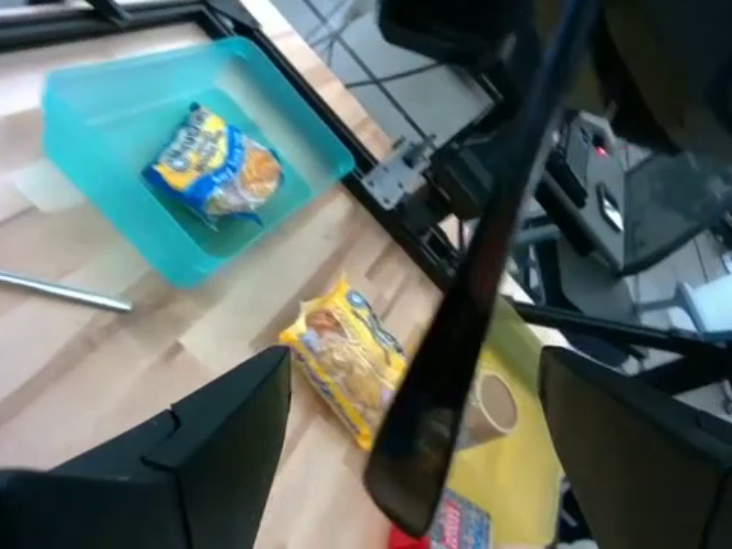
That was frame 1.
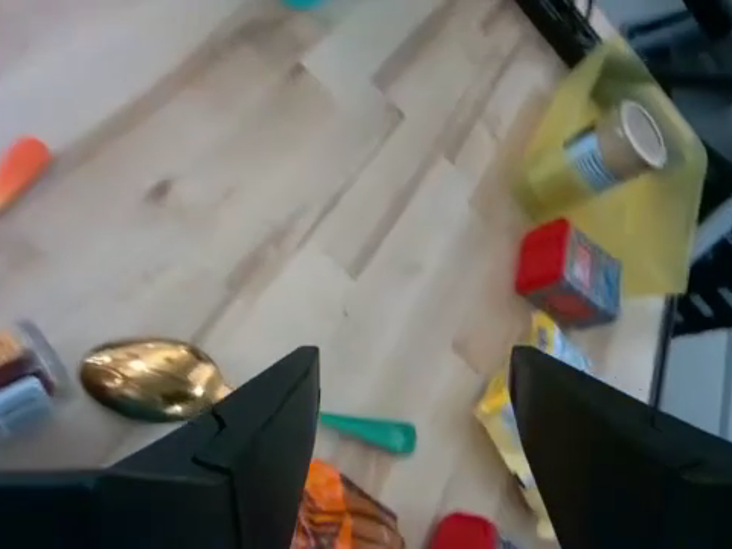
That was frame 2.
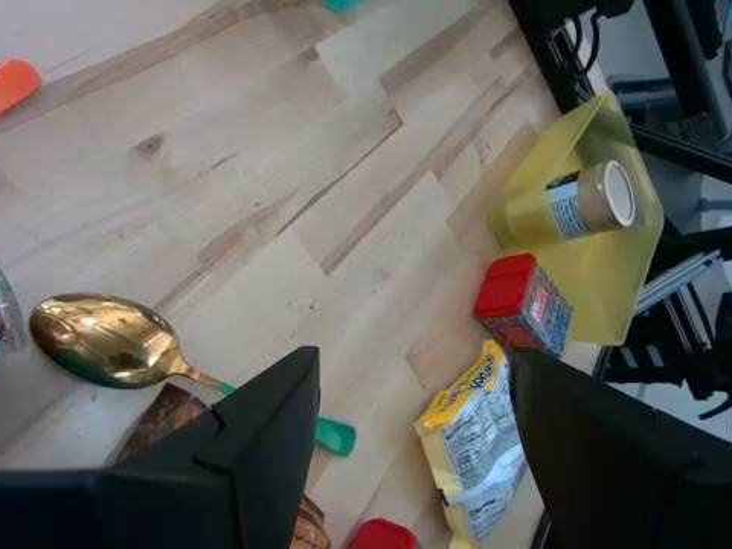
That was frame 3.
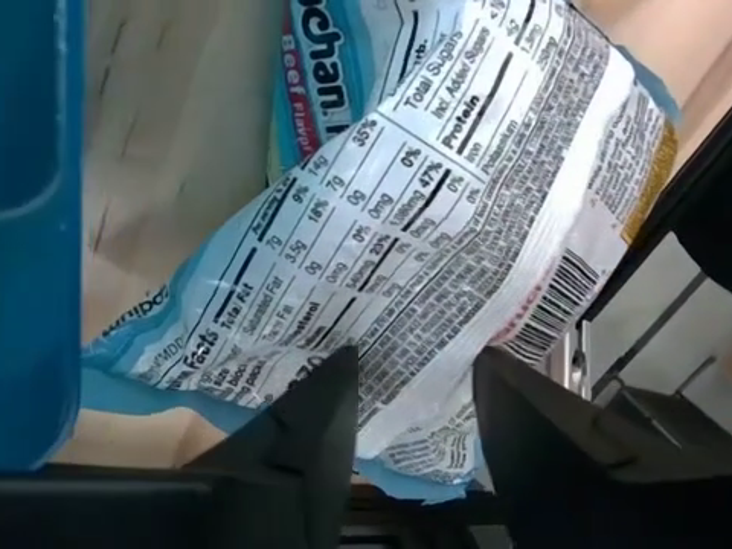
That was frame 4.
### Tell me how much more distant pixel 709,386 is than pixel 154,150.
1952 millimetres farther.

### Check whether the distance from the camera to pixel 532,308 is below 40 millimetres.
no

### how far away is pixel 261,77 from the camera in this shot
Roughly 111 millimetres from the viewpoint.

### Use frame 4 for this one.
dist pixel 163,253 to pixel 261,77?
~51 millimetres

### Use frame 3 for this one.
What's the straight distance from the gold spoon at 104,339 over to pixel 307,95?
214 millimetres or so.

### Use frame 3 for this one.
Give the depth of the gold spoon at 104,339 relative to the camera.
Close to 230 millimetres.

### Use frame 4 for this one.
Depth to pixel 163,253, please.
Roughly 127 millimetres.

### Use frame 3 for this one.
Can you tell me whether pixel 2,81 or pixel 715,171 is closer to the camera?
That would be pixel 2,81.

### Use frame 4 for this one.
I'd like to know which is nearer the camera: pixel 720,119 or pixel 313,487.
That would be pixel 313,487.

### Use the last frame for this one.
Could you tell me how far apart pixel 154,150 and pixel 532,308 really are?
Roughly 92 millimetres.

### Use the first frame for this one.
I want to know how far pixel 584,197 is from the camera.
I'd say 1039 millimetres.

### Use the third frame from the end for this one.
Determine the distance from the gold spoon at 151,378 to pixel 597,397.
It's about 217 millimetres.

